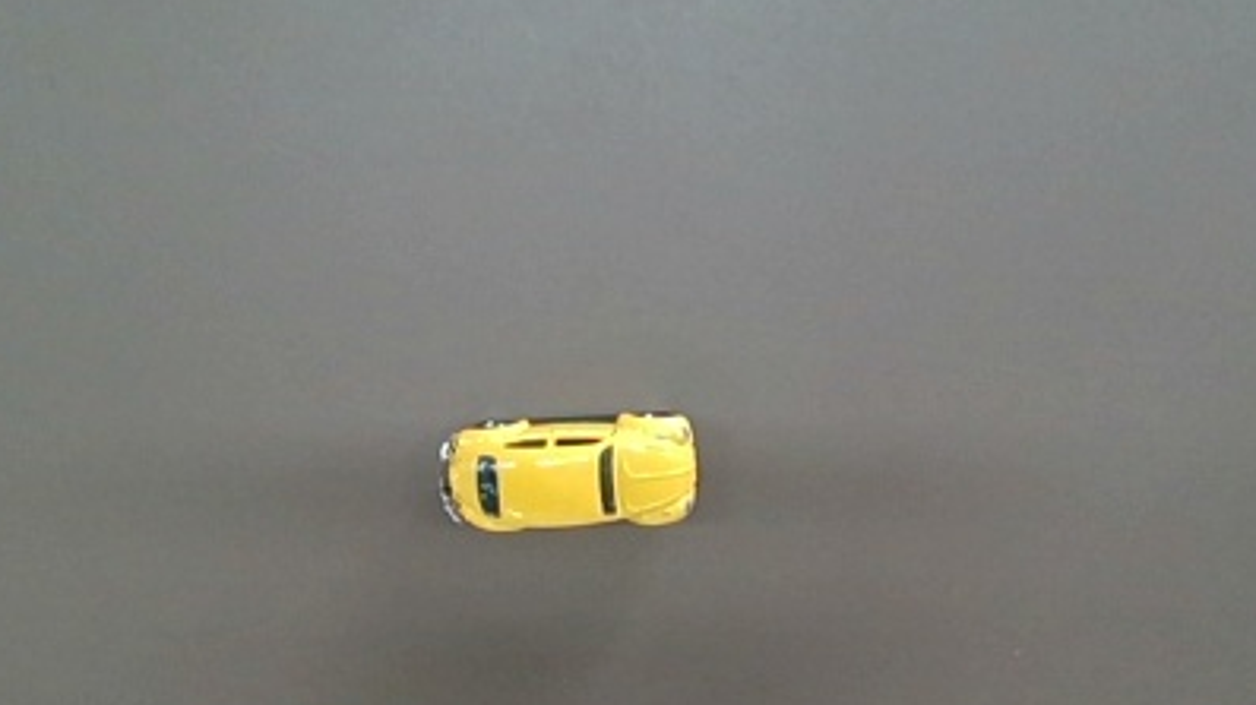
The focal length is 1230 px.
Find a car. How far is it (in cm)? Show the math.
Pixel: (564, 475)
Edge pixels: (440, 477), (696, 467)
Span in the image = √((696 - 440)² + (477 - 467)²) = 256 px
Real span ≈ 10.9 cm
Distance from the camera = focal length · real span / span in the image = 1230 · 10.9 / 256 = 52.4 cm
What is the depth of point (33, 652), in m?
0.56
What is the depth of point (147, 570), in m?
0.55
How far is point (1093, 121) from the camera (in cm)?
50.4
